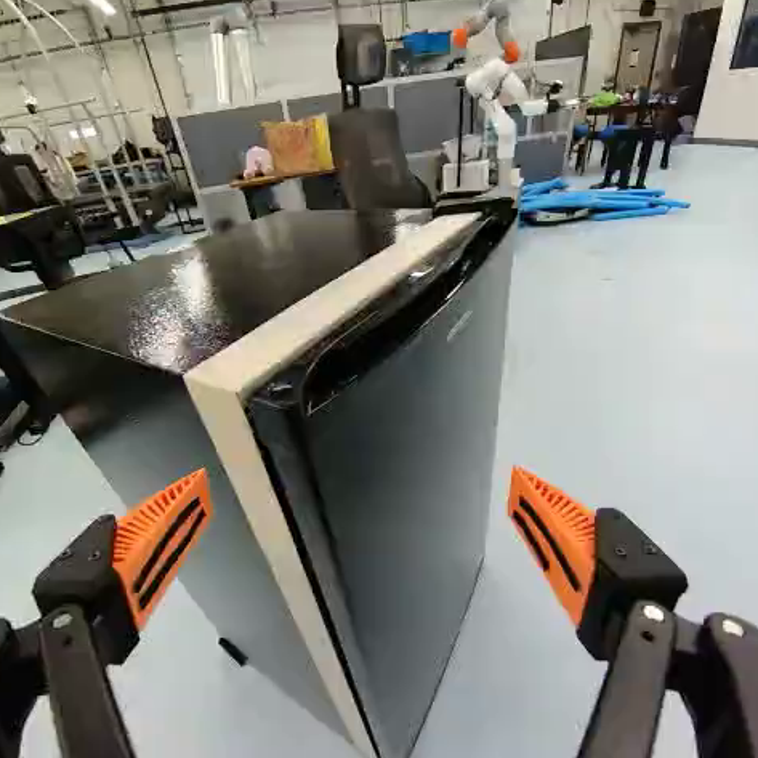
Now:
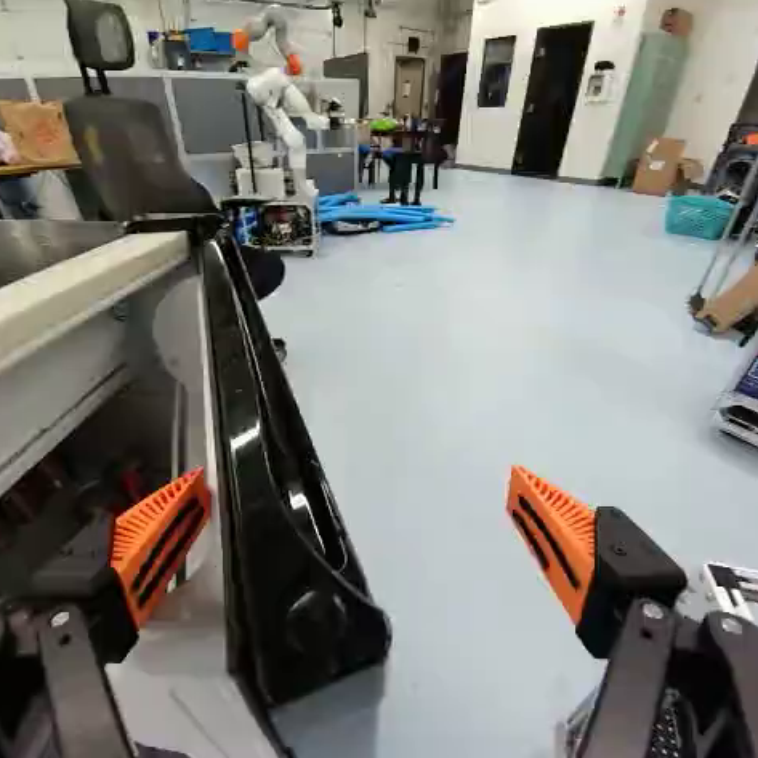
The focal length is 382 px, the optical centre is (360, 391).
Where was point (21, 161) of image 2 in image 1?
[275, 171]
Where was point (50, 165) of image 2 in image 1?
[295, 174]
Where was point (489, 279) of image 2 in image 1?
[736, 276]
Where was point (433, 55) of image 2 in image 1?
[672, 16]
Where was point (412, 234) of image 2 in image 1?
[631, 222]
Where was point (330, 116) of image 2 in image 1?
[550, 99]
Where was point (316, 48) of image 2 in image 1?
[533, 31]
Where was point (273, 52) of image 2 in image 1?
[492, 43]
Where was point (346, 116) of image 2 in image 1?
[568, 97]
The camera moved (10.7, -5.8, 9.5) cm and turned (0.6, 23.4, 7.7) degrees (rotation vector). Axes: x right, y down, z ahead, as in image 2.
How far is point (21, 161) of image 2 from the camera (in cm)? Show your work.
Match in image 1: (275, 171)
Lens distortion: too large to triangulate
Depth ≈ 216.1 cm
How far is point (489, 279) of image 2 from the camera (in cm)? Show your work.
Match in image 1: (736, 276)
Lens distortion: too large to triangulate
Depth ≈ 263.4 cm
